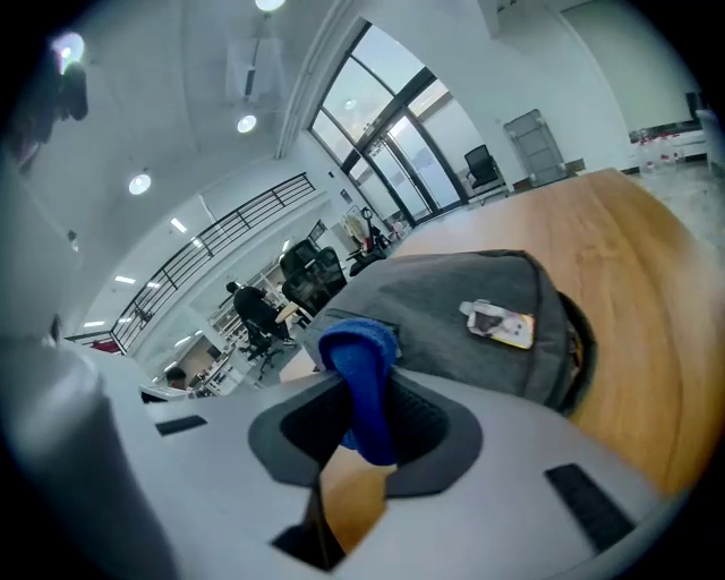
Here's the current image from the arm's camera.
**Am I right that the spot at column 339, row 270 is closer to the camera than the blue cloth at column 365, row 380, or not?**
no

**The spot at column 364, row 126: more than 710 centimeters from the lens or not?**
no

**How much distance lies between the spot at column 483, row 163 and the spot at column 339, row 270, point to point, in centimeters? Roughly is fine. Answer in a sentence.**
The direct distance between the spot at column 483, row 163 and the spot at column 339, row 270 works out to 318 centimeters.

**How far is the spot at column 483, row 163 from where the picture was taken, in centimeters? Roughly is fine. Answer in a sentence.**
The distance from the camera to the spot at column 483, row 163 is 228 centimeters.

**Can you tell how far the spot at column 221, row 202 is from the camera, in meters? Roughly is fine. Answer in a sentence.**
In camera coordinates, the spot at column 221, row 202 has a depth of 3.82 meters.

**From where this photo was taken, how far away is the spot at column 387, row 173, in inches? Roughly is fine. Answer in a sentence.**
The range from the camera to the spot at column 387, row 173 is 157 inches.

